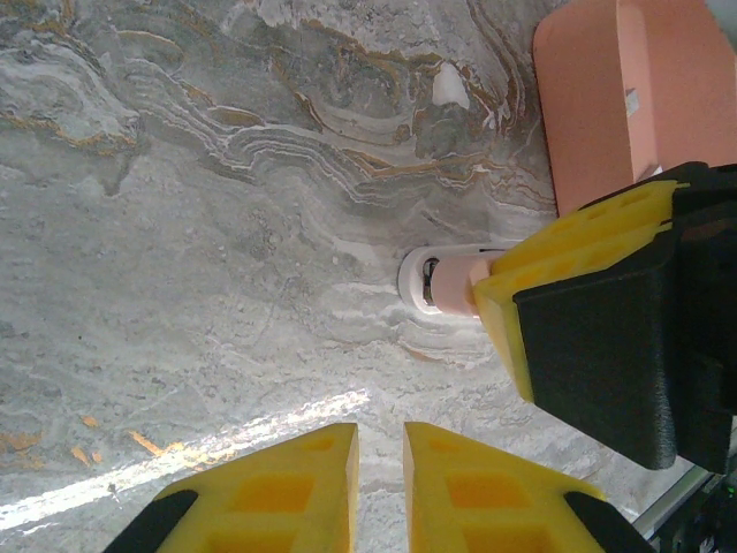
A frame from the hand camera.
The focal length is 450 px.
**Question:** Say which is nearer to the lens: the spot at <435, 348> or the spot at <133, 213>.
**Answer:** spot at <133, 213>

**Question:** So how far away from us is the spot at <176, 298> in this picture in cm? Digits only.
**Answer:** 13.3

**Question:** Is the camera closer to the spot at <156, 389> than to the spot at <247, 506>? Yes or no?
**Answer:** No

